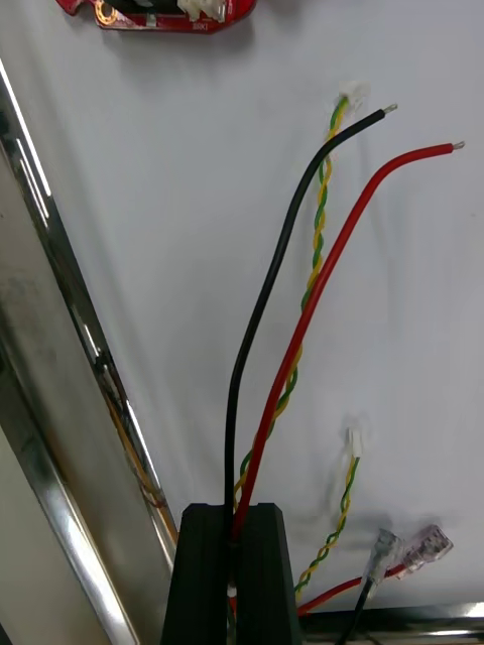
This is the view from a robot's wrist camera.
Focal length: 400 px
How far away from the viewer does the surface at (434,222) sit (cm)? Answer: 10.2 centimetres
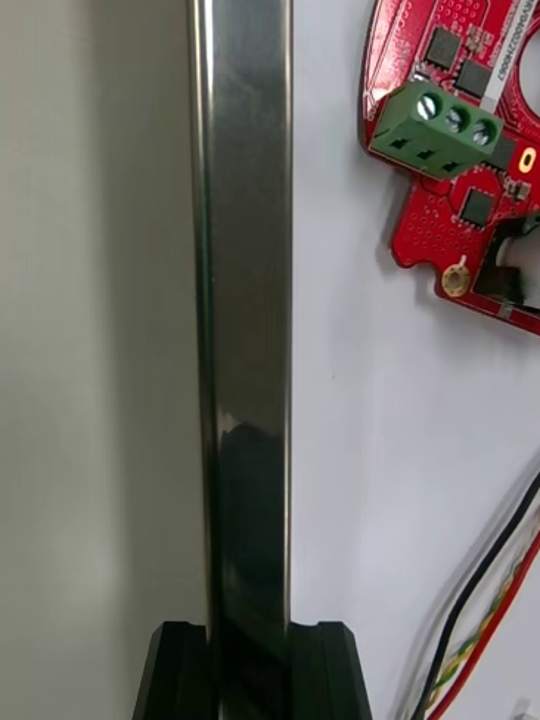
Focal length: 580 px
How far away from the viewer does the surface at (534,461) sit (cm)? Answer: 14.7 centimetres
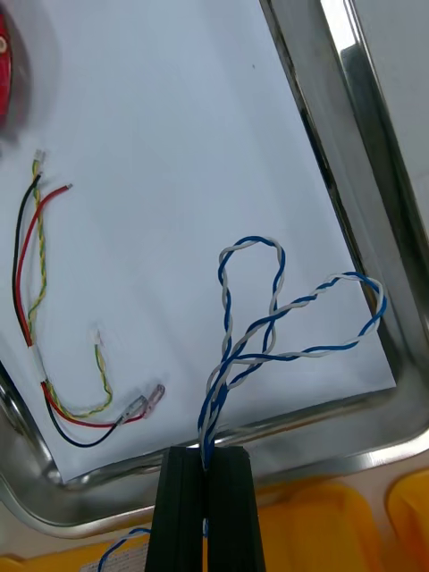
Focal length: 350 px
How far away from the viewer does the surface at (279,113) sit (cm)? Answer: 16.2 centimetres
